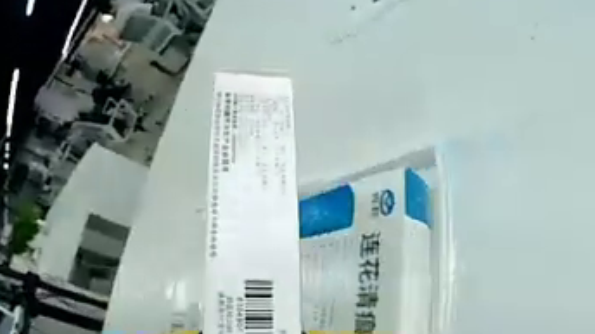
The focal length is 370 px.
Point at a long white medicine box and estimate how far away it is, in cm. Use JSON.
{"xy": [253, 243], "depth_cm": 11.0}
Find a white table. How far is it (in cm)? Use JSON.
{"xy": [559, 80], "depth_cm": 14.5}
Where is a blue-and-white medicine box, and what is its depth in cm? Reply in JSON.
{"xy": [369, 269], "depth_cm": 17.0}
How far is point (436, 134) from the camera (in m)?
0.21
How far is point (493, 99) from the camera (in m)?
0.18
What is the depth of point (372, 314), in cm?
15.7
